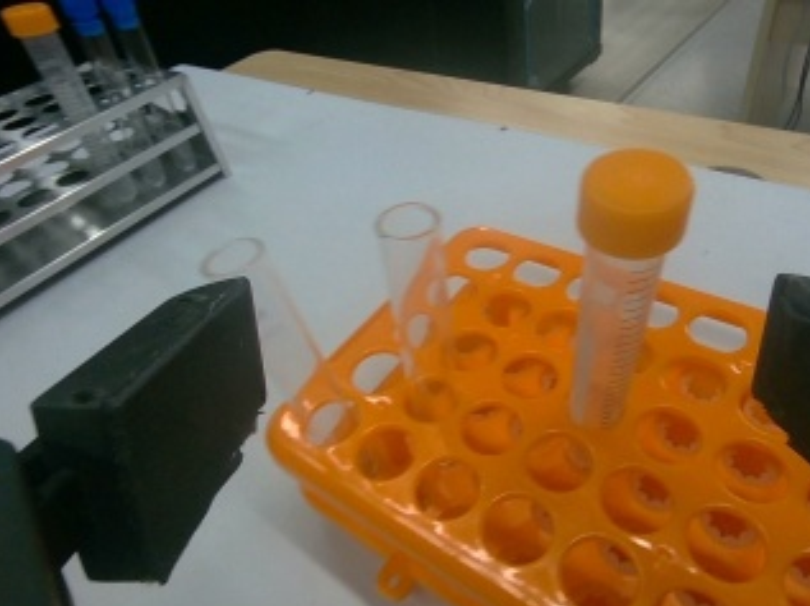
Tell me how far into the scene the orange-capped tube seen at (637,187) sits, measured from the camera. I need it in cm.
about 10.1cm
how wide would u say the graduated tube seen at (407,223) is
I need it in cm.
about 1.4cm
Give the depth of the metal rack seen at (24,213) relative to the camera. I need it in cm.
about 30.4cm
